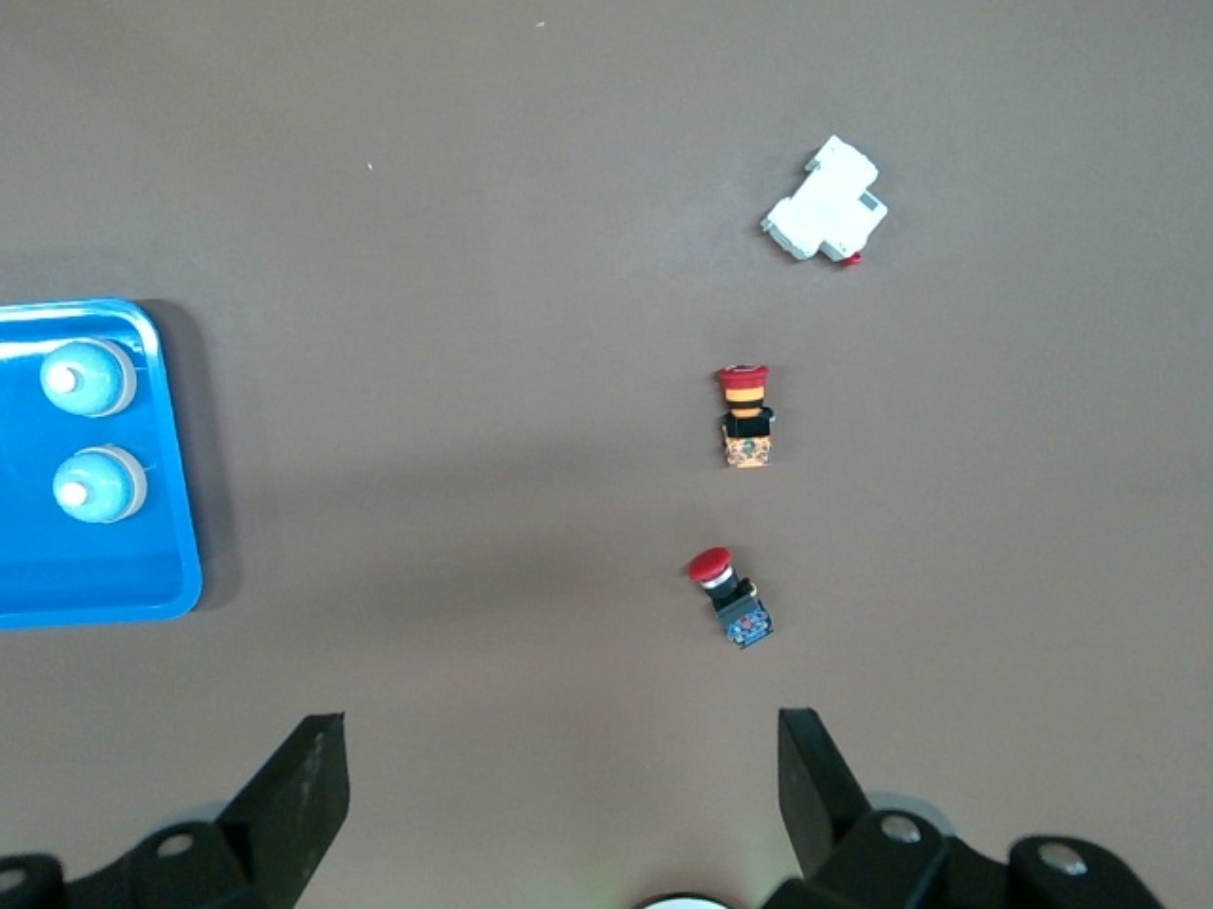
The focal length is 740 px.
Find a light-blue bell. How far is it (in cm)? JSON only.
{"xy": [86, 374], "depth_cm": 55.9}
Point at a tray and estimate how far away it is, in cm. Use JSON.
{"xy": [127, 569], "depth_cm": 62.8}
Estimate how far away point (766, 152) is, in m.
0.55
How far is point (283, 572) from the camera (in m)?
0.63
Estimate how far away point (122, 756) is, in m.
0.67
